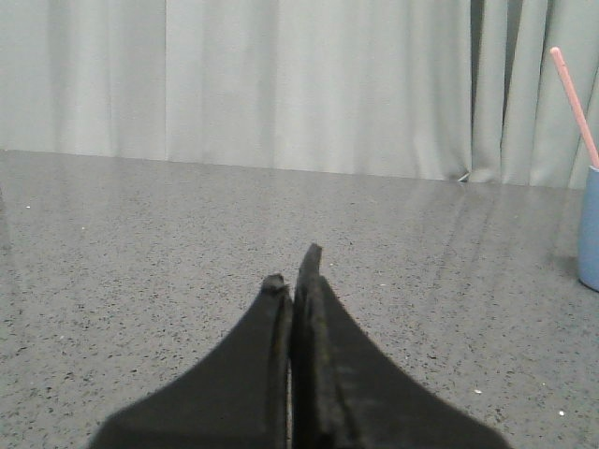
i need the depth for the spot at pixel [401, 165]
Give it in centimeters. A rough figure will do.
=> approx. 80 cm
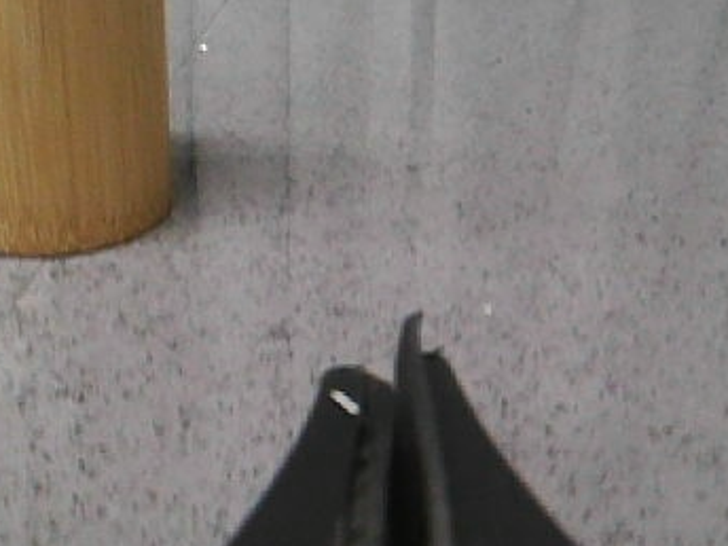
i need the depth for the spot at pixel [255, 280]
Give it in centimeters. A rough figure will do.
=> approx. 35 cm
